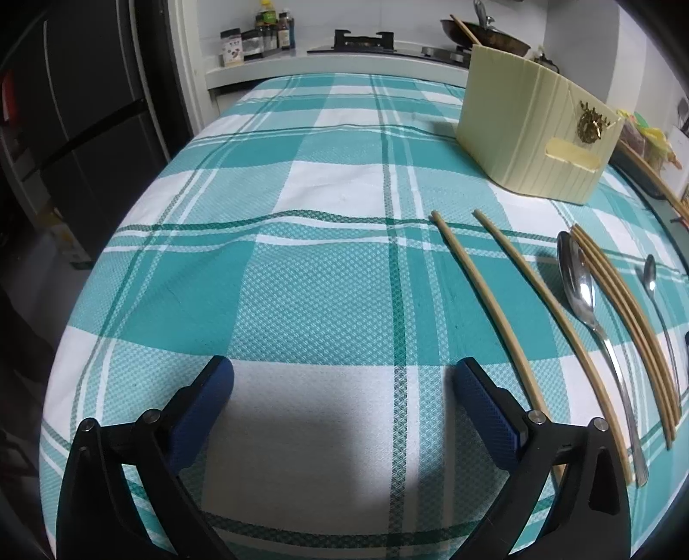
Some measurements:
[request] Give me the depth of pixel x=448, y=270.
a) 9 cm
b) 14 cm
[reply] b) 14 cm
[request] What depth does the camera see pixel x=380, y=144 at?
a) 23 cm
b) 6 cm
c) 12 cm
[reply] a) 23 cm
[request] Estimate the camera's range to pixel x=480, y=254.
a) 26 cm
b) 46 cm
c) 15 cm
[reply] c) 15 cm
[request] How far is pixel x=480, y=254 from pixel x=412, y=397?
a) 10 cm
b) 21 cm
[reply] a) 10 cm
